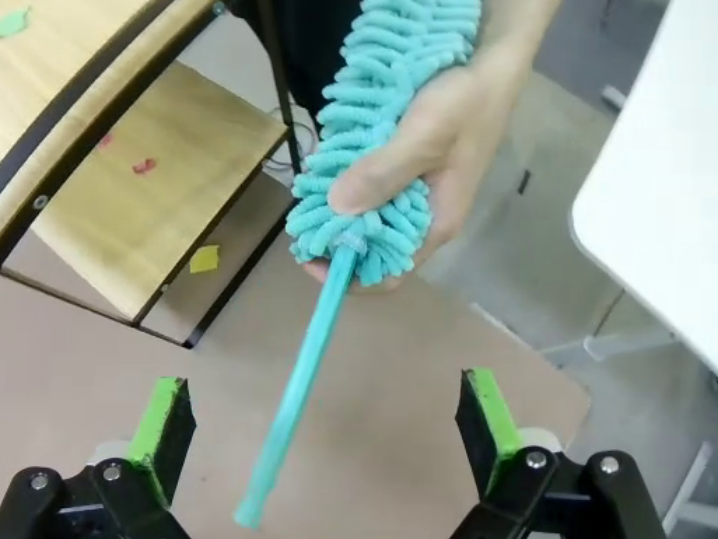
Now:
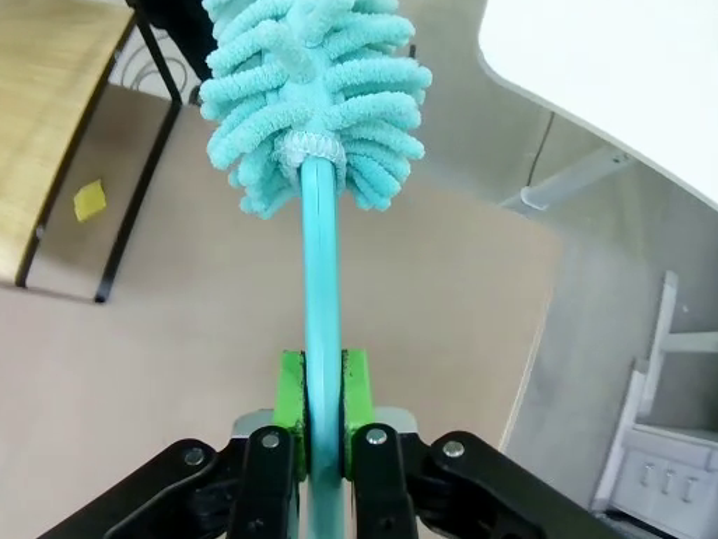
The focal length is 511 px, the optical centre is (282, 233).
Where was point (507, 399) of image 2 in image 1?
hidden
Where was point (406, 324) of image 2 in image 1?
[438, 441]
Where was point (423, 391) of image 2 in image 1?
[434, 500]
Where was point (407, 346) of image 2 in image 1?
[433, 460]
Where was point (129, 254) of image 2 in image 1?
[226, 315]
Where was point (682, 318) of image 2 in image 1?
[706, 488]
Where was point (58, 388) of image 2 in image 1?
[129, 405]
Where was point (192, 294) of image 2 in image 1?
[269, 365]
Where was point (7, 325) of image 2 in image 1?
[101, 339]
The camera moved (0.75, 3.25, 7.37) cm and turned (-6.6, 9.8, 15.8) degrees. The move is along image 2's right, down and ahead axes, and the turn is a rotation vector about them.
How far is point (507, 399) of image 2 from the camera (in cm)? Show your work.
In image 1: hidden, so can't triangulate
Depth: about 39.9 cm
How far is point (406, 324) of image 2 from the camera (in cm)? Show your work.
In image 1: (438, 441)
Lens distortion: too large to triangulate
Depth: about 42.1 cm
